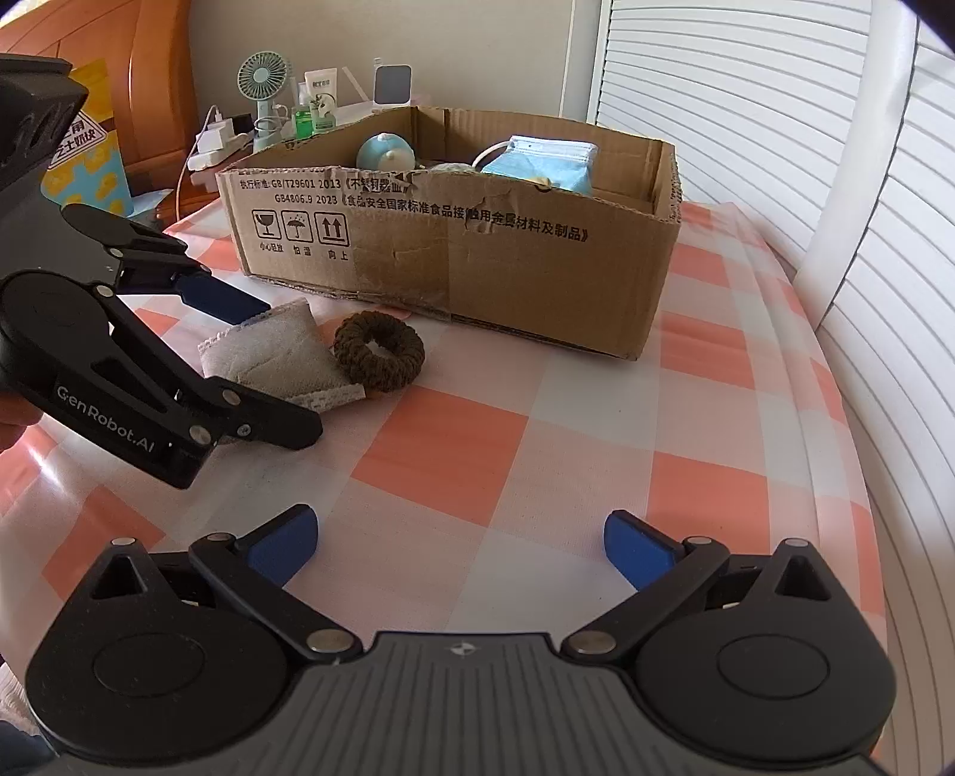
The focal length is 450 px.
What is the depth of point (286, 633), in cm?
5.6
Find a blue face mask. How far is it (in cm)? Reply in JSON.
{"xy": [552, 163], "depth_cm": 27.4}
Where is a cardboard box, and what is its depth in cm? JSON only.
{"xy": [508, 254], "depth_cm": 18.9}
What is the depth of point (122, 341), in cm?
11.1
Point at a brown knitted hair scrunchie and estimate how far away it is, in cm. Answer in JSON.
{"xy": [379, 373], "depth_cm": 18.3}
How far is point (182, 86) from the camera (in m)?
0.567
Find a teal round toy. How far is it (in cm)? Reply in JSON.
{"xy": [386, 152], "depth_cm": 29.8}
